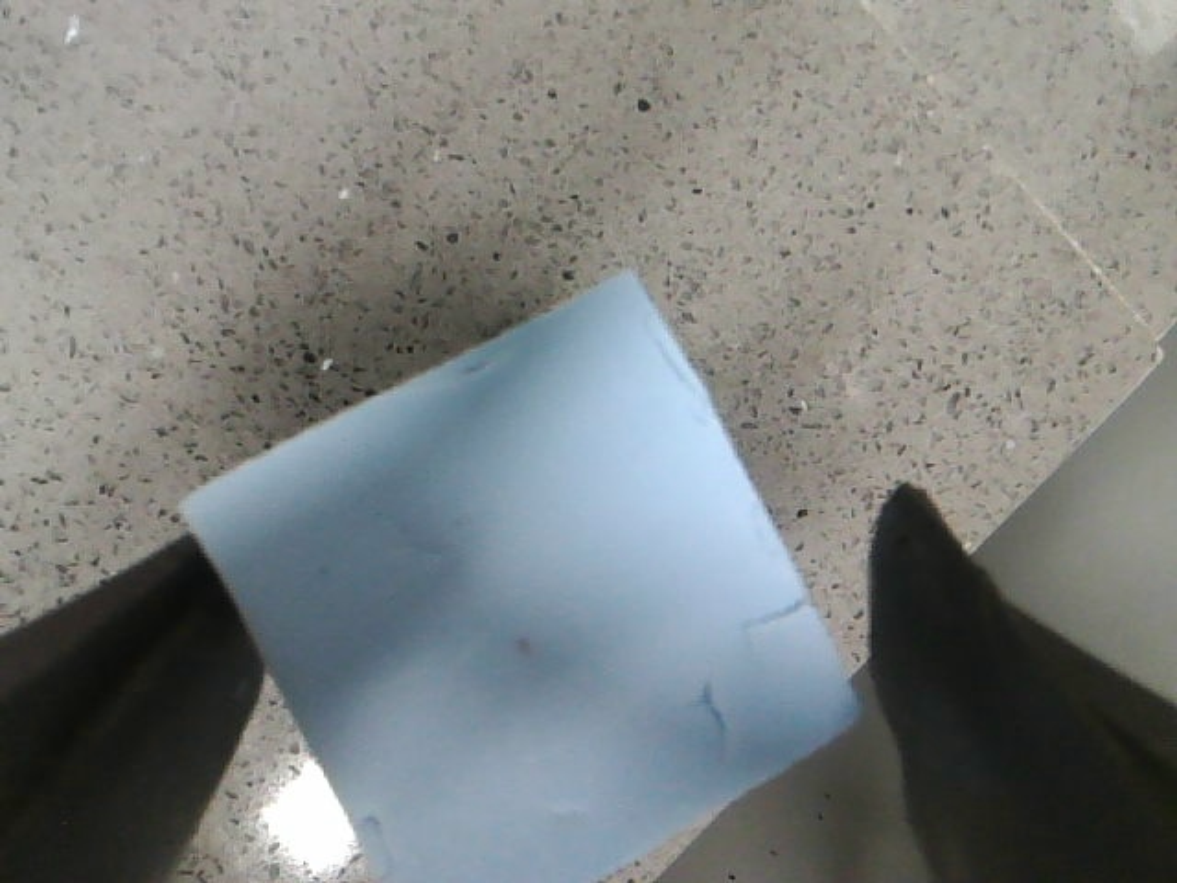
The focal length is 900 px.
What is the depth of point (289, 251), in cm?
21.6
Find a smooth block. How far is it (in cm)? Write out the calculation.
Pixel: (517, 587)
Opposite edges: (408, 384), (653, 845)
Apparent span = √((653 - 408)² + (845 - 384)²) = 522 px
True span ≈ 5.8 cm
Distance from the camera = focal length · true span / apparent span = 900 · 5.8 / 522 = 10.0 cm
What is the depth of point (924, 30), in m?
0.237
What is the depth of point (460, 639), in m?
0.097
